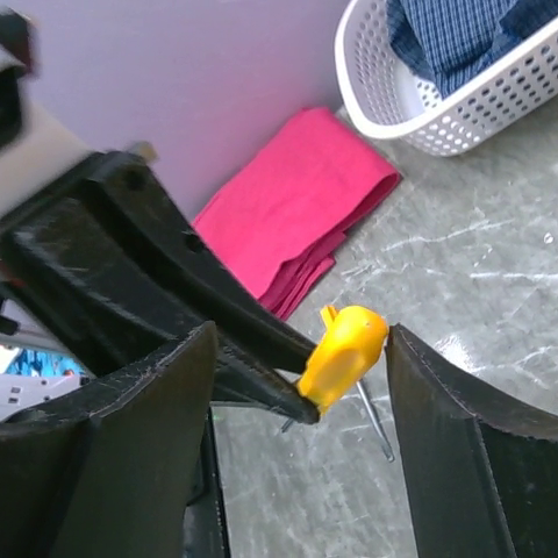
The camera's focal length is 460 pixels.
Which half of the photo would you search to find the part of the basket at (391, 104), left or right?
Options: left | right
right
Turning the photo upside down by flipping it top to bottom, on which side would the basket at (391, 104) appear, right or left?
Options: left | right
right
